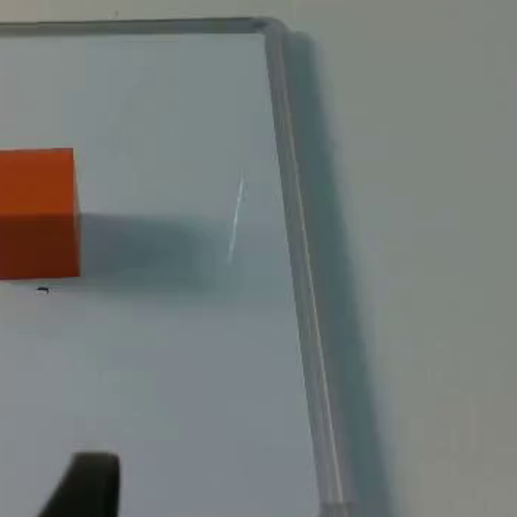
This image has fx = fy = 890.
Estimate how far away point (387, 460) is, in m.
0.413
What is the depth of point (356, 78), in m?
0.595
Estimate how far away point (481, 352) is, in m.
0.450
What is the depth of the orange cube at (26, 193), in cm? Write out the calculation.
True span ≈ 6.7 cm
Edge pixels: (25, 149), (29, 277)
Span in the image = √((29 - 25)² + (277 - 149)²) = 128 px
Distance from the camera = focal length × true span / span in the image = 890 × 6.7 / 128 = 46.6 cm
